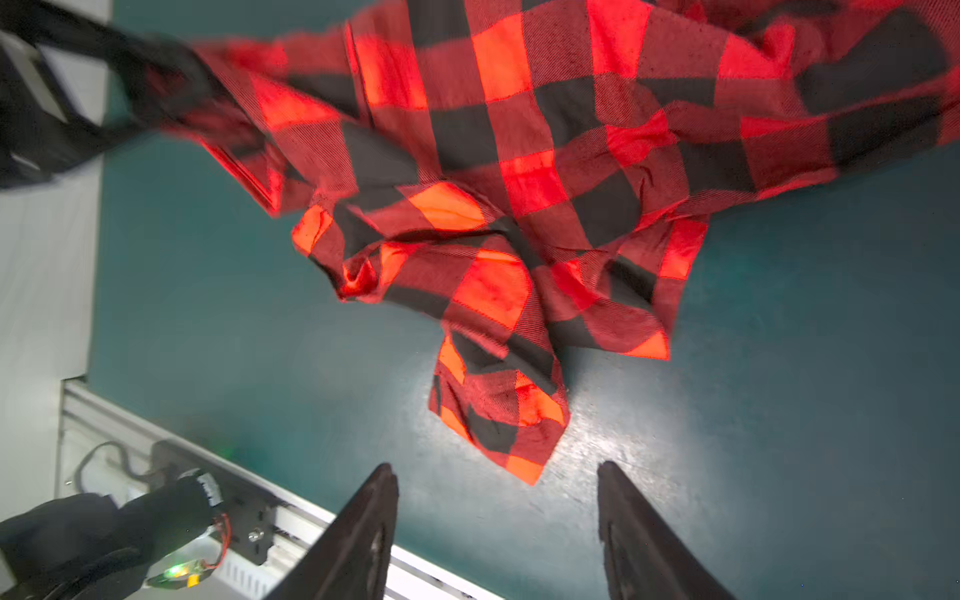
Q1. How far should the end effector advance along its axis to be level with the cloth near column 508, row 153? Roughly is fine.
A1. 20 centimeters

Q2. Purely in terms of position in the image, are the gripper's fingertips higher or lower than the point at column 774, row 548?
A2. higher

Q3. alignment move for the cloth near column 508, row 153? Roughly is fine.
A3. right by 2 centimeters, up by 6 centimeters

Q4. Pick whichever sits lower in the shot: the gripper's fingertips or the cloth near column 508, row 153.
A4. the gripper's fingertips

